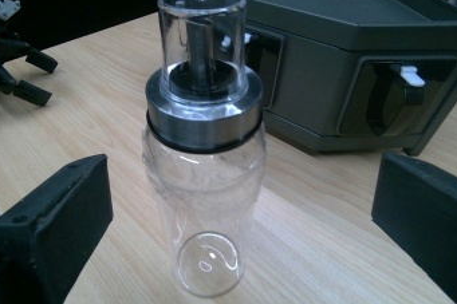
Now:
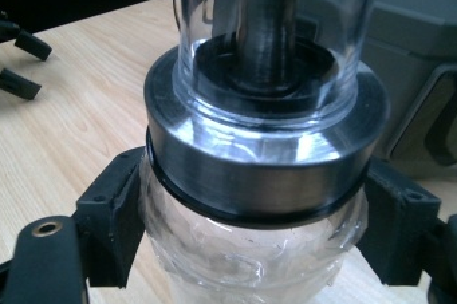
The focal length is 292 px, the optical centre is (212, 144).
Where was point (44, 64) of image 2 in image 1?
[52, 77]
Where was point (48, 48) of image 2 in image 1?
[55, 62]
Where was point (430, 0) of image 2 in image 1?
[365, 8]
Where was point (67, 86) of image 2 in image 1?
[73, 93]
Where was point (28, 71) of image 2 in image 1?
[38, 83]
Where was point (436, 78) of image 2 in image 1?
[360, 66]
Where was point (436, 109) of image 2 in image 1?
[366, 90]
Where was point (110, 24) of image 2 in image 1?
[107, 40]
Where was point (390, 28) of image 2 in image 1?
[324, 31]
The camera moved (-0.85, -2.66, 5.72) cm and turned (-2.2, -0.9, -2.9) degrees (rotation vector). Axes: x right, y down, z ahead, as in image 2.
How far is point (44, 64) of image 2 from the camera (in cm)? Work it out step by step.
Same point in image 1: (52, 77)
Lens distortion: small
With the camera's turn undone = (52, 77) rotated by (2.2, 0.9, 2.9) degrees = (60, 58)
Shift in x = 60 − 44 = 16 px
Pixels from centre = 60 − 212 = -152 px
Depth = (focal length × move right − pixels from centre × move ahead) ÷ shift = (292 × (-0.85) − (-152) × 5.72) ÷ 16 = (-248.2 − (-869.44)) ÷ 16 = 621.24 ÷ 16 = 38.8 cm
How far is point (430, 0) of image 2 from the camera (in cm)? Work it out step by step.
Same point in image 1: (365, 8)
Lens distortion: small
With the camera's turn undone = (365, 8) rotated by (2.2, 0.9, 2.9) degrees = (381, 1)
Shift in x = 381 − 430 = -49 px
Pixels from centre = 381 − 212 = 169 px
Depth = (focal length × move right − pixels from centre × move ahead) ÷ shift = (292 × (-0.85) − 169 × 5.72) ÷ (-49) = (-248.2 − 966.68) ÷ (-49) = -1214.88 ÷ (-49) = 24.8 cm
